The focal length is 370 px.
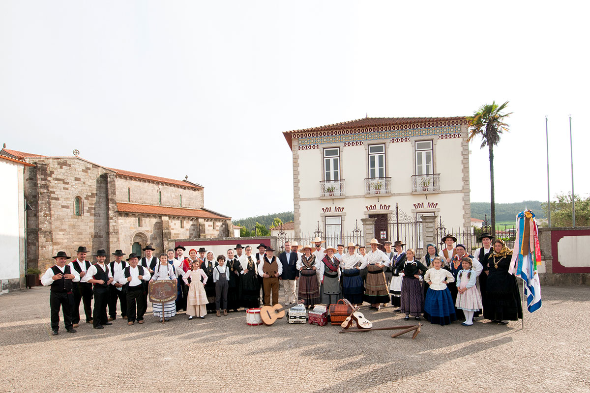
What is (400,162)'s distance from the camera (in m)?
18.7

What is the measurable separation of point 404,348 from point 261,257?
474cm

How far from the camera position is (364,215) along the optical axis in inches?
739

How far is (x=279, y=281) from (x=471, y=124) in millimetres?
13456

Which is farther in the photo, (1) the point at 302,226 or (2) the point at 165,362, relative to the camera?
(1) the point at 302,226

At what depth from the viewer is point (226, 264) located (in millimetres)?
9148

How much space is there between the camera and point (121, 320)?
341 inches

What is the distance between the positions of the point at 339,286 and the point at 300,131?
38.8 feet

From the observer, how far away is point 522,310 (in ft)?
23.4

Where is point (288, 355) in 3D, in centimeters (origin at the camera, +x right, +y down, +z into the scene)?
(-9, 240, 559)

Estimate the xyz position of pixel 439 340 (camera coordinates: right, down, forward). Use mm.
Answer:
(2398, 2390, 6191)

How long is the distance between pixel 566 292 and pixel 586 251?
2536 millimetres

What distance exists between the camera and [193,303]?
28.1 ft

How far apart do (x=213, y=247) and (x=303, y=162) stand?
7.38m

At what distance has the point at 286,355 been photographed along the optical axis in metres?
5.62

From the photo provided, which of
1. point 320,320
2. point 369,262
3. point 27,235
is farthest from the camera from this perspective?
point 27,235

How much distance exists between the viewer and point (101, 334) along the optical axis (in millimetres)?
7301

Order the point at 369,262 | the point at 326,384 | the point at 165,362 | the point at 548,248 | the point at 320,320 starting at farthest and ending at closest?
the point at 548,248 → the point at 369,262 → the point at 320,320 → the point at 165,362 → the point at 326,384

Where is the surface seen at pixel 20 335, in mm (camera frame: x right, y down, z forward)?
(-5474, 2784, 7441)

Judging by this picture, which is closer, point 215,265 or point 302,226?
point 215,265

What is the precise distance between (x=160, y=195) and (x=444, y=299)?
31.3 meters

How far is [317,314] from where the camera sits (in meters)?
7.54
